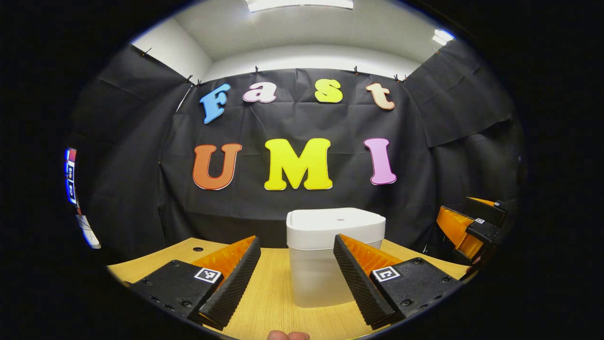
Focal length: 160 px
Query: What distance is the desktop at column 198, row 249 from the camera at?
a) 2063 mm
b) 473 mm
c) 988 mm
d) 227 mm
Result: b
Query: Checking: how far is point column 312, row 195 from my camera right now?
a) 725 mm
b) 1115 mm
Result: a
Query: Work out how far point column 189, row 142 is from the camera's viewpoint.
a) 711 mm
b) 1189 mm
Result: a
Query: How far are the desktop at column 198, row 249 and point column 312, row 195 from each other?
a) 625 mm
b) 364 mm
Result: a
Query: Depth comparison between point column 295, row 258 and point column 172, row 193: which is farther?
a) point column 295, row 258
b) point column 172, row 193
Result: b
Query: So which is further, point column 270, row 209 or point column 208, row 81?
a) point column 270, row 209
b) point column 208, row 81
Result: b
Query: So how far away from us is point column 396, row 125 in this picture?
a) 219 mm
b) 1416 mm
c) 408 mm
d) 760 mm
Result: d
